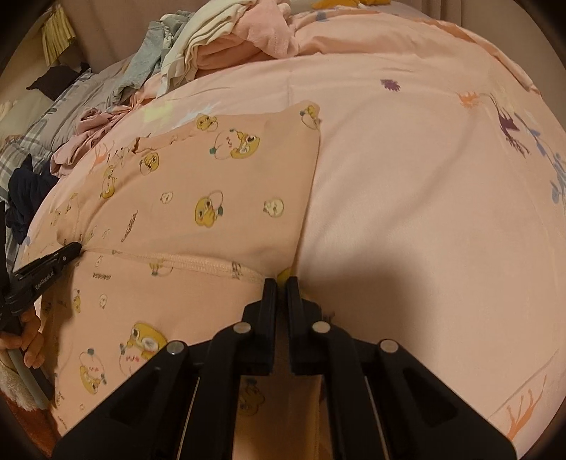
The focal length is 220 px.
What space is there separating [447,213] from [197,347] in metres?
0.155

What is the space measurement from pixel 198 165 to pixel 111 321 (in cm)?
14.3

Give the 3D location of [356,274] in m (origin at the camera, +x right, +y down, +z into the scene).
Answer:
(0.038, 0.023, 0.108)

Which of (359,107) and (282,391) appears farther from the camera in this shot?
(359,107)

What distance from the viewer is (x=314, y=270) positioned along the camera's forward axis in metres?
0.114

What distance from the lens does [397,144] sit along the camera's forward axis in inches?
5.73

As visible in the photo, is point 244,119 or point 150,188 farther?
point 244,119

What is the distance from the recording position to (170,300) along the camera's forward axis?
0.111m

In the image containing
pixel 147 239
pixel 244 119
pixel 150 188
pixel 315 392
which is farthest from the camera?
pixel 244 119

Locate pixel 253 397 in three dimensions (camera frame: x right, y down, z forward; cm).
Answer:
(-1.5, 8.2, 8.2)

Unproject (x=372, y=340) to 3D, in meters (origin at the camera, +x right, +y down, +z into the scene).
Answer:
(0.043, 0.054, 0.090)

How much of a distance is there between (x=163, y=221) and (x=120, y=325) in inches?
3.30

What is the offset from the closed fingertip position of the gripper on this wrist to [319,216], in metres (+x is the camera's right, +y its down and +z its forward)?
(0.021, -0.045, 0.000)

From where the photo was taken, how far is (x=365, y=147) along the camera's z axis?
0.150m

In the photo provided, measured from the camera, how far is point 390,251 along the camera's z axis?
10.9 cm

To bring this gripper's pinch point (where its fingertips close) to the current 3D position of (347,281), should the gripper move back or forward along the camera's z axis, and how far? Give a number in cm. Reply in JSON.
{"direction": "back", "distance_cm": 2.2}

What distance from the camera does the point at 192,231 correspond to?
134 mm

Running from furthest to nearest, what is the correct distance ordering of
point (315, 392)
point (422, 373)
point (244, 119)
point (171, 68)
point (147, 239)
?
1. point (171, 68)
2. point (244, 119)
3. point (147, 239)
4. point (315, 392)
5. point (422, 373)

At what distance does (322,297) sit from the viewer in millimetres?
106

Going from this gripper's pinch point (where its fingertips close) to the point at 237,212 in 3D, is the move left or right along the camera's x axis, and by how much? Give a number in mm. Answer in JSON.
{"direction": "left", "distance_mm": 31}

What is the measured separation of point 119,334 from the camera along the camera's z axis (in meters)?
0.100

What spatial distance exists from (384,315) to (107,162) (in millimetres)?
400

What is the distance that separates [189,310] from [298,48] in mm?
374

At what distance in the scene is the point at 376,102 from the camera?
17.7 centimetres

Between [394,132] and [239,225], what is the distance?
146 millimetres

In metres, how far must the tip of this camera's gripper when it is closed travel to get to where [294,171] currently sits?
0.079

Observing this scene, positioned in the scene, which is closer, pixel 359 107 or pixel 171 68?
pixel 359 107
